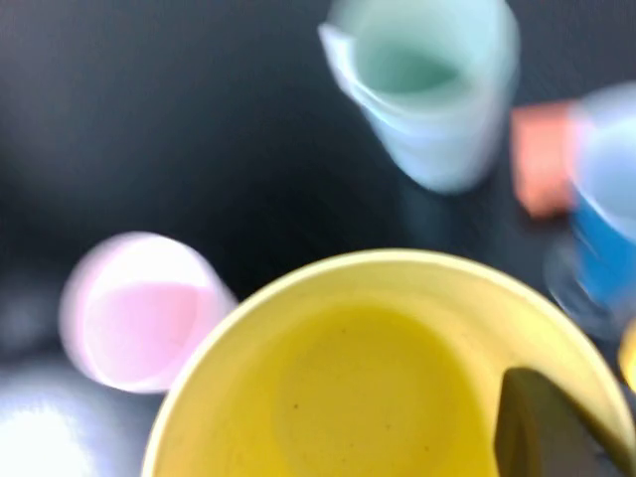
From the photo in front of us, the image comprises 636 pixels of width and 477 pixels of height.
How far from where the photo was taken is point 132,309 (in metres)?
0.331

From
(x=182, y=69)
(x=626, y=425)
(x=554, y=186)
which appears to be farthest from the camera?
(x=182, y=69)

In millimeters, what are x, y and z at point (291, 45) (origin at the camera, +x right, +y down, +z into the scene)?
(-13, -140, 420)

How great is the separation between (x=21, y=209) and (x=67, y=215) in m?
0.039

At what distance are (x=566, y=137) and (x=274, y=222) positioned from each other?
17.6cm

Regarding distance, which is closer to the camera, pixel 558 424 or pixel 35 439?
pixel 558 424

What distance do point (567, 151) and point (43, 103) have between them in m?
0.373

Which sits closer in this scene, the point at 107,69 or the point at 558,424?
the point at 558,424

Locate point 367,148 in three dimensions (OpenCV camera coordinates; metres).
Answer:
(0.036, -0.062, 0.379)

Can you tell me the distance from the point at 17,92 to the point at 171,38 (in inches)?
5.19

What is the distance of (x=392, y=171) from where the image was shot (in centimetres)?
37.1

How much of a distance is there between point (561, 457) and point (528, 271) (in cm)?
26.6

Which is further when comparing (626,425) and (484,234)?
(484,234)

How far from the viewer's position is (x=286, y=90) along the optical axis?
40.8 cm

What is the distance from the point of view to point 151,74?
44.4 centimetres

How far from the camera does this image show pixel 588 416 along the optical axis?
9.7cm

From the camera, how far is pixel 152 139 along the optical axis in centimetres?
42.3

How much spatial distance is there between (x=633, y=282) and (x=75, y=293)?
32.3 centimetres

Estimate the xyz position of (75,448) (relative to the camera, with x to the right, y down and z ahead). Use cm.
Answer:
(-13.9, 12.1, 35.9)

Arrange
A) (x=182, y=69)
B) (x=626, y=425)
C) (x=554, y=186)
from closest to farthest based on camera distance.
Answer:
1. (x=626, y=425)
2. (x=554, y=186)
3. (x=182, y=69)

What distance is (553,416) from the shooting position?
0.311 ft

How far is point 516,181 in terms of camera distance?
0.349m

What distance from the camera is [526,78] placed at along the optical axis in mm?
367
